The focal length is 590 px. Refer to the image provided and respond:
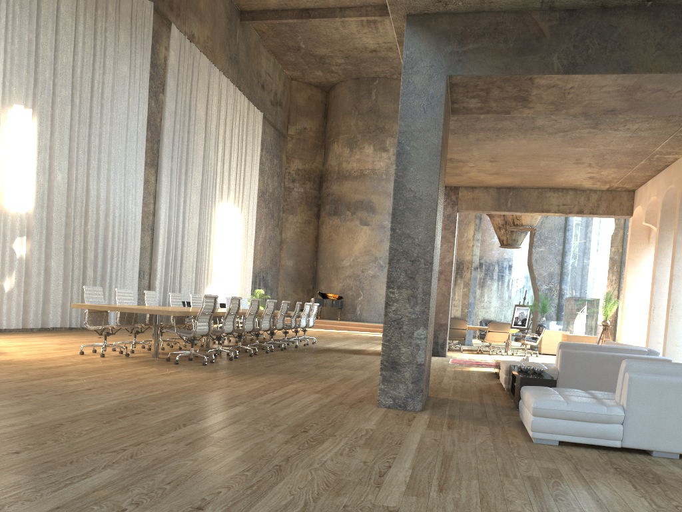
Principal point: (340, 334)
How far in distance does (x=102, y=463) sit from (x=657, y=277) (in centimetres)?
1034

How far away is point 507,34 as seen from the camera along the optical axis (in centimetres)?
551

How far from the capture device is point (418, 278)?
5751mm

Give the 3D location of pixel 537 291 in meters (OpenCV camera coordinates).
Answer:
(6.41, -1.42, 19.06)

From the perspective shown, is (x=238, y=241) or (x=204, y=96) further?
(x=238, y=241)

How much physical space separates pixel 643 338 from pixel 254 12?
1772 cm

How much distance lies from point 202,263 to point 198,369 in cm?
1227

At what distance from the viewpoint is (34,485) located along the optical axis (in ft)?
9.41

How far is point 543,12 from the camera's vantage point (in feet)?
17.8

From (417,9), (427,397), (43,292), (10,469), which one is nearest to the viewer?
(10,469)

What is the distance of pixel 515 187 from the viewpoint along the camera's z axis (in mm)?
12775

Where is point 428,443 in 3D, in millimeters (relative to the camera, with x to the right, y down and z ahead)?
(660, 811, 4409)

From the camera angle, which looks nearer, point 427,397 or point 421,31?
point 421,31

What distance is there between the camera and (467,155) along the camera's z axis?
34.6ft

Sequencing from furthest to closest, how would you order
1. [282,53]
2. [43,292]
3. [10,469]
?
1. [282,53]
2. [43,292]
3. [10,469]

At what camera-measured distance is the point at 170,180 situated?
56.8 feet

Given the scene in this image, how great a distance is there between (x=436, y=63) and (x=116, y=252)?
37.4 feet

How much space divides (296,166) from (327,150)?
176cm

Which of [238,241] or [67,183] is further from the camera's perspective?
[238,241]

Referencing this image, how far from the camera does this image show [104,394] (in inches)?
217

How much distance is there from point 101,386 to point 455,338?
1099 cm

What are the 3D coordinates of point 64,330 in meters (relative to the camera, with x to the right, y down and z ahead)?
(-6.34, -0.11, 13.41)

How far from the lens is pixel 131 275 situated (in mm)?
15668
